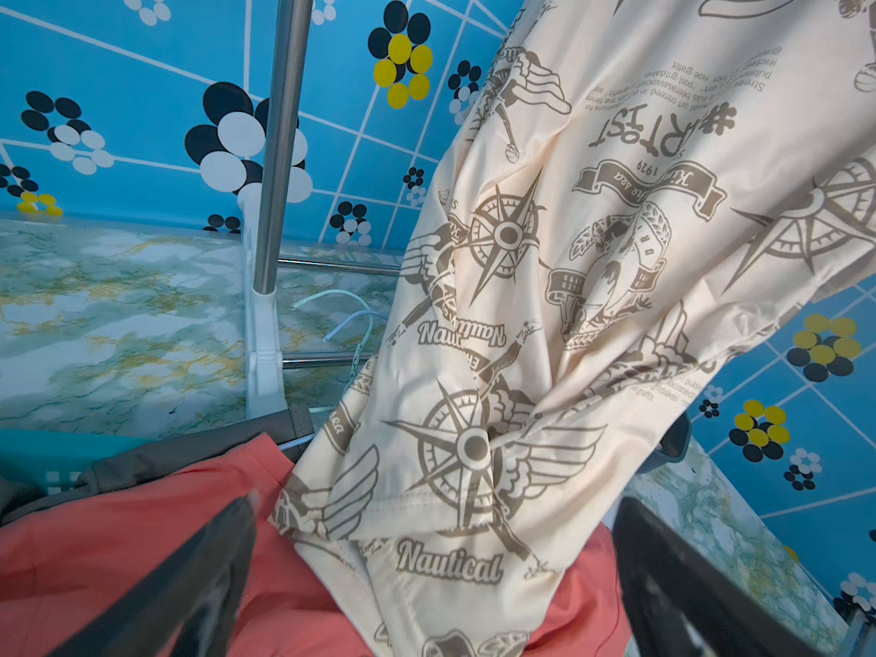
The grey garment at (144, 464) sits 21.3 cm from the gripper's fingertips.
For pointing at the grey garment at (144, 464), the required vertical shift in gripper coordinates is down.
